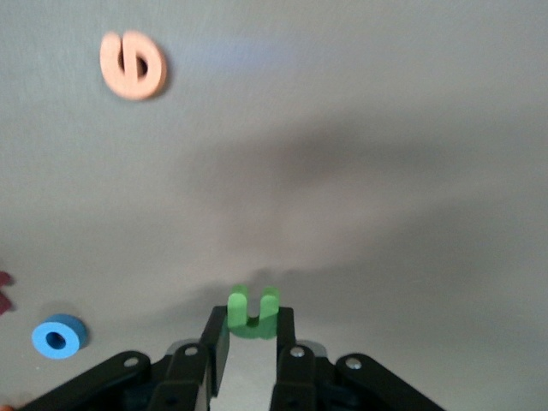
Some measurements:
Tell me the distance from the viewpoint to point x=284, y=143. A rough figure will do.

6 inches

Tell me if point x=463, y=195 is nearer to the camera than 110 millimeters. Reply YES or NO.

NO

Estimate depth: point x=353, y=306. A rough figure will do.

7 inches

